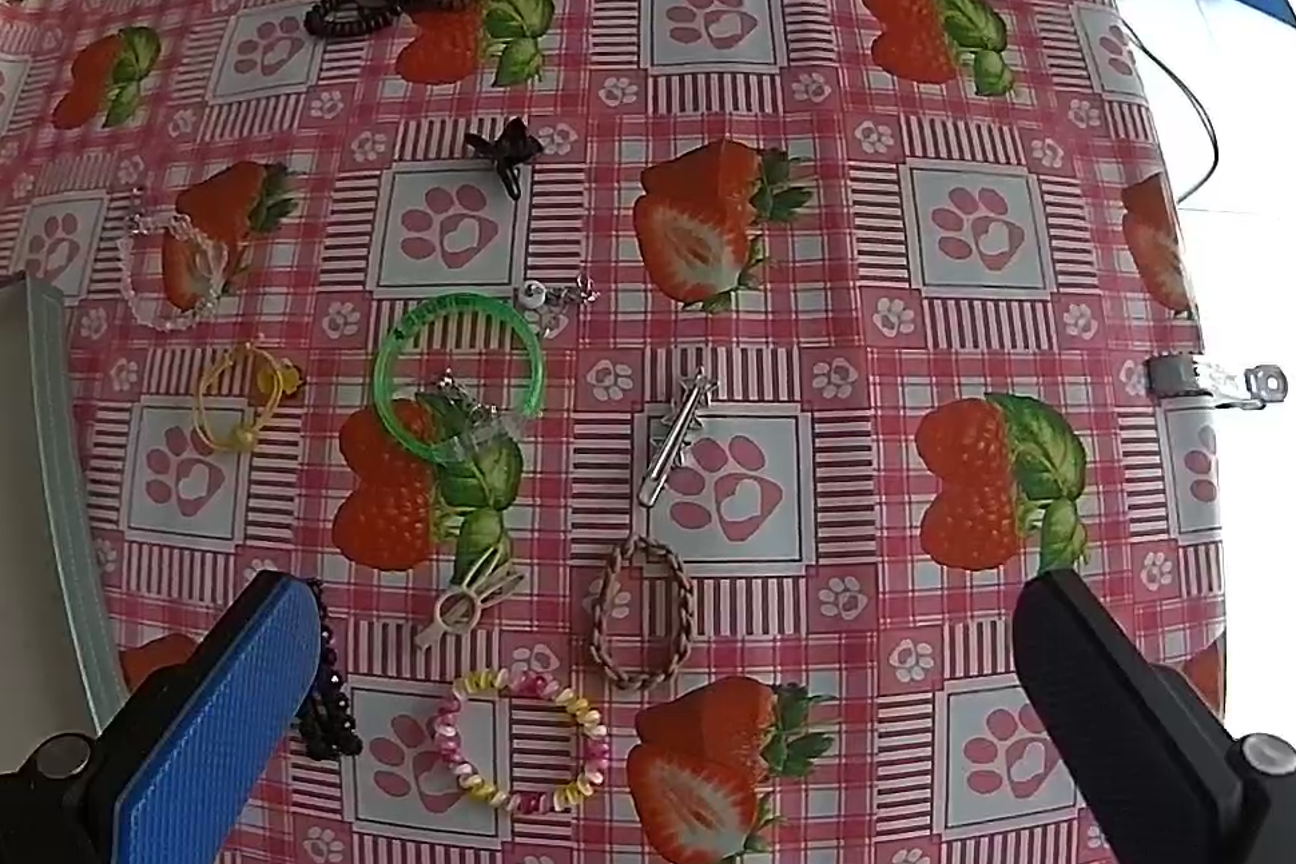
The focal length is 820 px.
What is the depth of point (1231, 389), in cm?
35.8
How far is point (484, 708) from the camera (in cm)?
31.8
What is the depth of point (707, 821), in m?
0.30
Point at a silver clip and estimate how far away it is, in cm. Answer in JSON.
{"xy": [680, 433], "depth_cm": 34.4}
